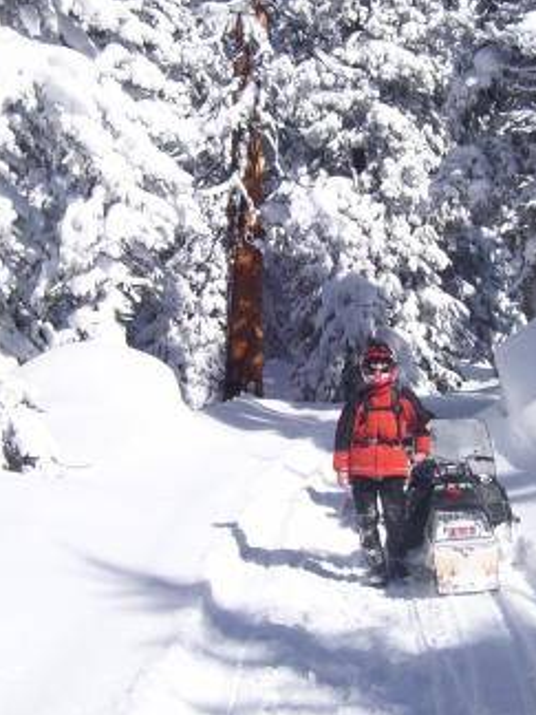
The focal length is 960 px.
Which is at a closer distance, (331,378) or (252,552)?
(252,552)

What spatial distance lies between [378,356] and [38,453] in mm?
4905

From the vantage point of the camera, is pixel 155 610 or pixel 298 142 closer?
pixel 155 610

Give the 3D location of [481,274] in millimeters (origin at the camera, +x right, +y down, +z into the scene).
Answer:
(5706, -2206, 25289)

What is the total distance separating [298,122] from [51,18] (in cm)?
868

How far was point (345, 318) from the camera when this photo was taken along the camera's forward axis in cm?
1949

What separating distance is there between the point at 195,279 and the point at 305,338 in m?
3.78

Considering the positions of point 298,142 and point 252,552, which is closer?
point 252,552

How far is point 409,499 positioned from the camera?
8.30 metres

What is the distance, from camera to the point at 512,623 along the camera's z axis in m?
6.62

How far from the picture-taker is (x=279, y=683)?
5934mm

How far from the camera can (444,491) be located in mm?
7654

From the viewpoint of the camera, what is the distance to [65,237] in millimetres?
17989

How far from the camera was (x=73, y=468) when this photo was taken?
40.1 feet

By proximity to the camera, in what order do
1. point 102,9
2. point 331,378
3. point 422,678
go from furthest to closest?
point 331,378
point 102,9
point 422,678

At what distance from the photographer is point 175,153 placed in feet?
71.0

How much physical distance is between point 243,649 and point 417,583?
203 centimetres

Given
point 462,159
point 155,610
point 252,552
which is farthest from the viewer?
point 462,159

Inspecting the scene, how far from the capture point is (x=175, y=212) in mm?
18464

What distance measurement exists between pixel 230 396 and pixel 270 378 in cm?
1080

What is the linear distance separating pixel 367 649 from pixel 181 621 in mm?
1278

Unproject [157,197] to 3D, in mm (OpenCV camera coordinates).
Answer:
(-2119, -3084, 18433)

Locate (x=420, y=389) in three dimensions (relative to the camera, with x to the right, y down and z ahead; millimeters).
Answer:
(3233, 675, 20254)
